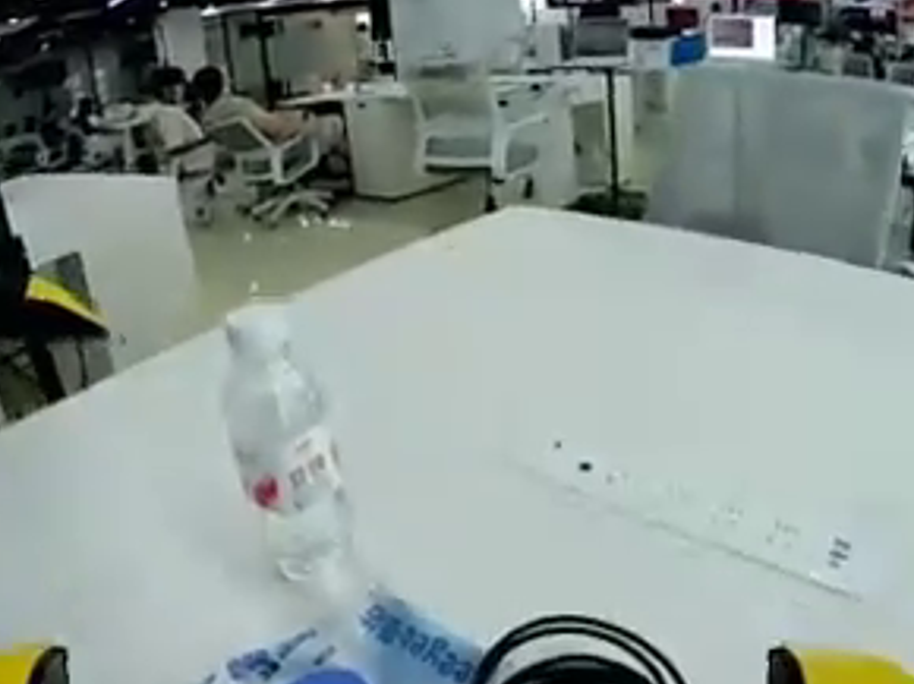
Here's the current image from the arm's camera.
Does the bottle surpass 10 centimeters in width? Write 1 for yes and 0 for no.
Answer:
0
